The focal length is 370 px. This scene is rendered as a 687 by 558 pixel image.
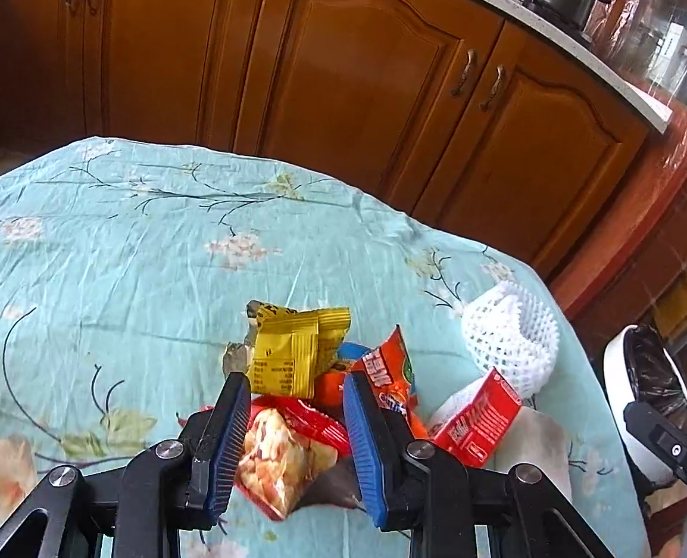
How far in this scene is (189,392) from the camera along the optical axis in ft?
0.596

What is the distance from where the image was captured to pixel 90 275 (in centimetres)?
20.5

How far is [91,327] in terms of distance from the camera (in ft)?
0.597

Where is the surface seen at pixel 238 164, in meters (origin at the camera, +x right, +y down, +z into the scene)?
(-0.134, -0.151, 0.449)

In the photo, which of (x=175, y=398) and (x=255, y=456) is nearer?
(x=255, y=456)

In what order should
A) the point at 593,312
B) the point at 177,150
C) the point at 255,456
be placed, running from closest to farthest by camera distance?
the point at 255,456, the point at 177,150, the point at 593,312

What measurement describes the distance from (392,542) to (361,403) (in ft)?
0.406

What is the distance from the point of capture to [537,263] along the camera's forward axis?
36.23 inches

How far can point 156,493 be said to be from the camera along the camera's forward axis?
57mm

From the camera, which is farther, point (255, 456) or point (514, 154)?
point (514, 154)

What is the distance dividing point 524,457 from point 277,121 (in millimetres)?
767

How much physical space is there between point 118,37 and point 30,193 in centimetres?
57.3

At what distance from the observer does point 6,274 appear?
17.6cm

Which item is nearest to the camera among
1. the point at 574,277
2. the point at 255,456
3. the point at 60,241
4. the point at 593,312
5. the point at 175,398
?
the point at 255,456

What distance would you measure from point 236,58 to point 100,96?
393 mm

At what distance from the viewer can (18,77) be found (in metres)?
0.619

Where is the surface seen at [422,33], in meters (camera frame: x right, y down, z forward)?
(0.169, -0.469, 0.582)

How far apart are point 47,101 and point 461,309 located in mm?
1130

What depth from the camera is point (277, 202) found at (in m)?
0.419

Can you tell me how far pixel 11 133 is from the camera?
0.752 m

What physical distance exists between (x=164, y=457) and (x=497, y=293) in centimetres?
24.9

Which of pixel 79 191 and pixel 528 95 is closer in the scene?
pixel 79 191

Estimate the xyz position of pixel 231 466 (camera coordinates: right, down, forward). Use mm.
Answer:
(-27, 48, 82)
